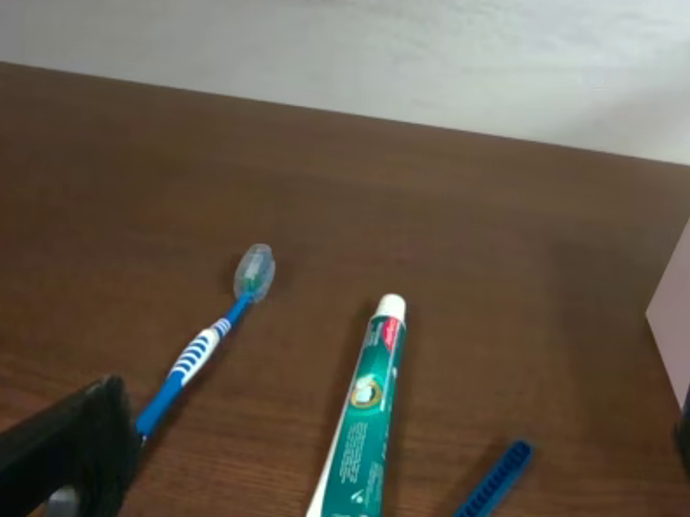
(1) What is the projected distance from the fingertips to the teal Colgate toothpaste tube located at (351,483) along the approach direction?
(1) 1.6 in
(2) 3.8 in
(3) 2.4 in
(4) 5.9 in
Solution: 2
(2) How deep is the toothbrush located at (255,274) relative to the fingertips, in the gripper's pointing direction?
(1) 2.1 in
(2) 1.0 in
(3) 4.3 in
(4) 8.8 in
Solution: 4
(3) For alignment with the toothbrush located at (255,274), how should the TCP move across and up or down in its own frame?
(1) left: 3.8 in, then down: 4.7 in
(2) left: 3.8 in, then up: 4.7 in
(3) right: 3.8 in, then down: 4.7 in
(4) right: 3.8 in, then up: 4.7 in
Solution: 1
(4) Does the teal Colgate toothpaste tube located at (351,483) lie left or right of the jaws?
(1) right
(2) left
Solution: 2
